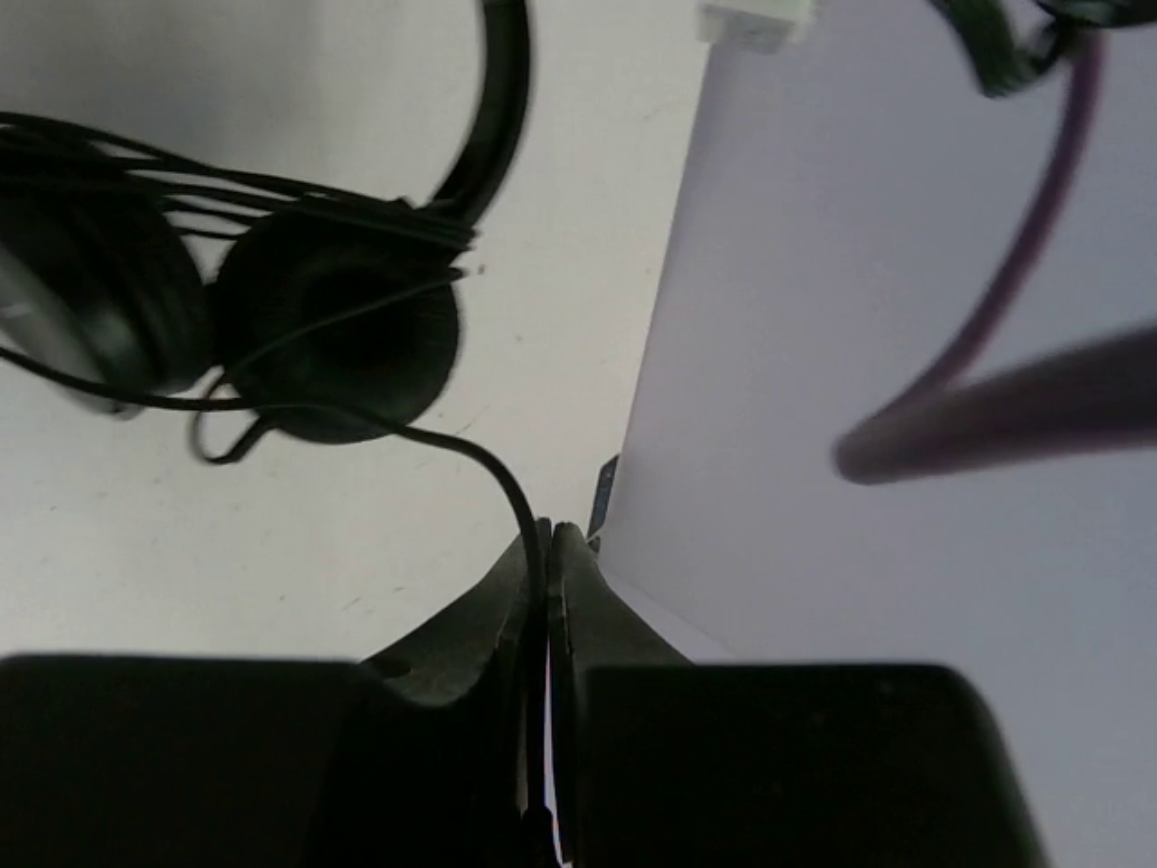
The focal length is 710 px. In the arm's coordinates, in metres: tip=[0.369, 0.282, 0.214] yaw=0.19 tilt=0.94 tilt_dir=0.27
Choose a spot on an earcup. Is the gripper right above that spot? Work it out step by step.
Earcup: pixel (299, 270)
Where the gripper would land: (77, 229)
Offset right in the picture ≈ 0.017 m
Offset up in the picture ≈ 0.014 m (measured parallel to the ground, though from here the point appears below the landing spot)
Picture right, in the arm's axes = (cos(yaw), sin(yaw)) = (cos(0.19), sin(0.19)) = (0.982, 0.189)
Picture up, in the arm's axes = (-sin(yaw), cos(yaw)) = (-0.189, 0.982)
Move = offset right × picture right + offset up × picture up = 0.017 × (0.982, 0.189) + 0.014 × (-0.189, 0.982) = (0.014, 0.017) m
Goal = tip + move = (0.369, 0.282) + (0.014, 0.017) = (0.383, 0.299) m
Length of the move = √(0.014² + 0.017²) = 0.022 m
Lined up (within 0.02 m)? 0.022 ≥ 0.02, so no
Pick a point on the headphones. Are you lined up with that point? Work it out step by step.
Headphones: pixel (105, 299)
Where the gripper would land: (77, 229)
Offset right in the picture ≈ -0.027 m (measured parallel to the ground, though from here the point appears right of the landing spot)
Offset up in the picture ≈ 0.028 m (measured parallel to the ground, though from here the point appears below the landing spot)
Picture right, in the arm's axes = (cos(yaw), sin(yaw)) = (cos(0.19), sin(0.19)) = (0.982, 0.189)
Picture up, in the arm's axes = (-sin(yaw), cos(yaw)) = (-0.189, 0.982)
Move = offset right × picture right + offset up × picture up = -0.027 × (0.982, 0.189) + 0.028 × (-0.189, 0.982) = (-0.032, 0.022) m
Goal = tip + move = (0.369, 0.282) + (-0.032, 0.022) = (0.337, 0.304) m
Length of the move = √((-0.032)² + 0.022²) = 0.039 m
Lined up (within 0.02 m)? 0.039 ≥ 0.02, so no
